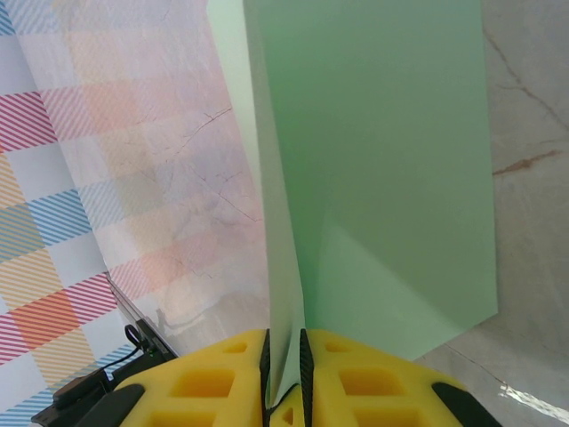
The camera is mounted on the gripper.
In image space, the end effector points at the thin pale mint-green paper sheet @ <378, 106> after moving up.
The thin pale mint-green paper sheet @ <378, 106> is at a depth of 93 mm.
The side of the gripper that the thin pale mint-green paper sheet @ <378, 106> is on is the right.
